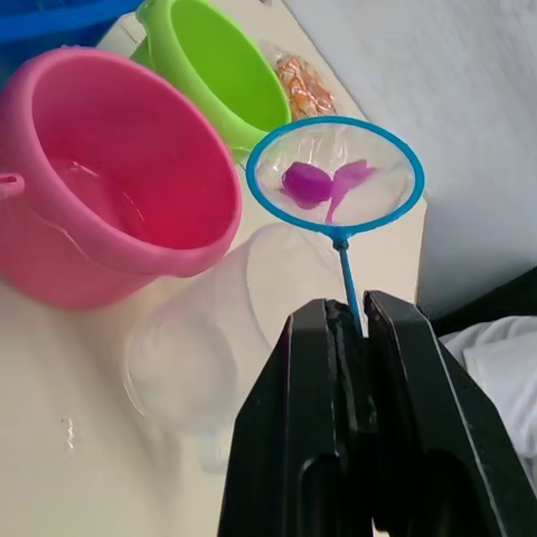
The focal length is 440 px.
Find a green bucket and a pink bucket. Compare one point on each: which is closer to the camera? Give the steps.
Green bucket: pixel (244, 86), depth: about 33.2 cm
Pink bucket: pixel (112, 190), depth: about 26.3 cm
Depths: 26.3 < 33.2
Answer: pink bucket
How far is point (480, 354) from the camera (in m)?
0.830
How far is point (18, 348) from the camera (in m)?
0.208
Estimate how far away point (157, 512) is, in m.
0.227
